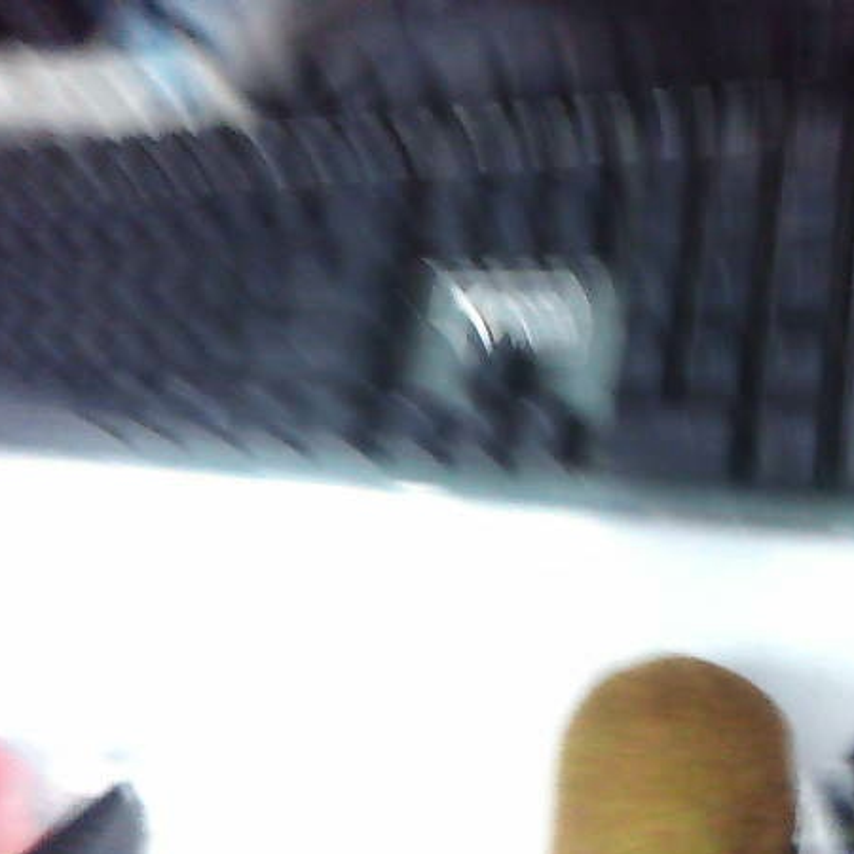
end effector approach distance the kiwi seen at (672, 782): 52 millimeters.
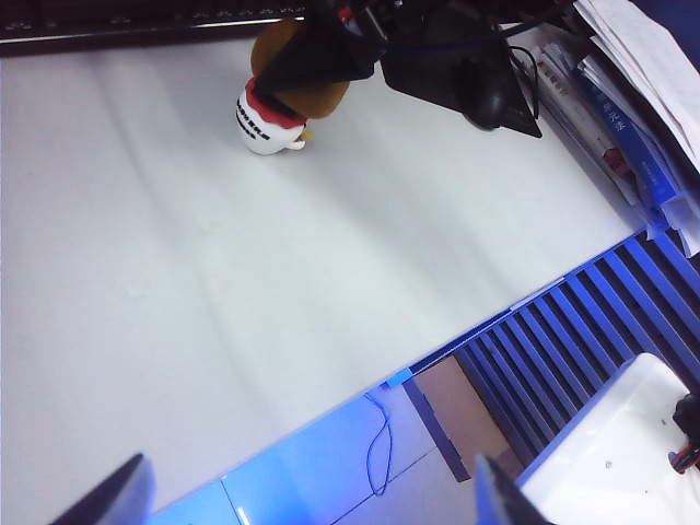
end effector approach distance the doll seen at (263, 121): 308 millimeters.
